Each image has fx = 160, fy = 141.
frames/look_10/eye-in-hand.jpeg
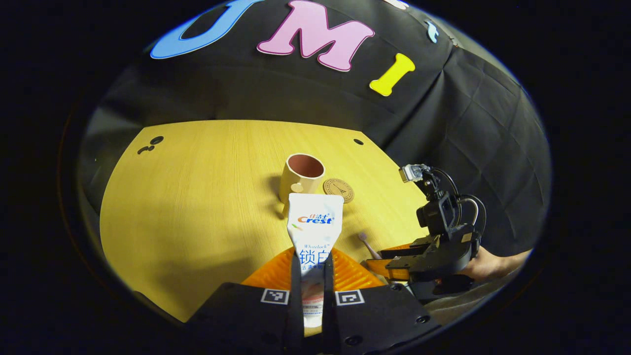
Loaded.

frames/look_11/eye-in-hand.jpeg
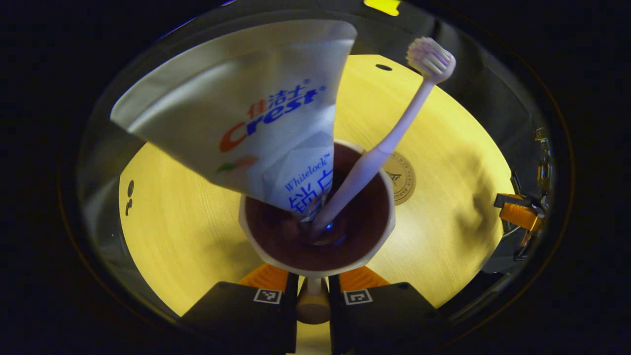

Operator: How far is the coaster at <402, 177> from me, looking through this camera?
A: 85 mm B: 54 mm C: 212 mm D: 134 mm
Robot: C: 212 mm
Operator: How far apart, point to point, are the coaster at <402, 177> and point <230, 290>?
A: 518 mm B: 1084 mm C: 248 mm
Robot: C: 248 mm
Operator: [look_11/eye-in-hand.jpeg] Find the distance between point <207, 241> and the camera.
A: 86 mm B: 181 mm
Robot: B: 181 mm
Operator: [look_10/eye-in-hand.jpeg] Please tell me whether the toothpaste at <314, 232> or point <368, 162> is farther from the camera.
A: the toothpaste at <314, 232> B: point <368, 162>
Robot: B: point <368, 162>
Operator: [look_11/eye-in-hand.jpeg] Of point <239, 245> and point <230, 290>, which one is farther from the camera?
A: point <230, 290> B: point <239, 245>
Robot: B: point <239, 245>
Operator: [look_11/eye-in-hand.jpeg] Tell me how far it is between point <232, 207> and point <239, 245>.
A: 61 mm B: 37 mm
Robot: A: 61 mm
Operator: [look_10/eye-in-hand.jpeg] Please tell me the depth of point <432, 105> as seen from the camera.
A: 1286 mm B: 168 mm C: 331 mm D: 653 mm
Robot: D: 653 mm
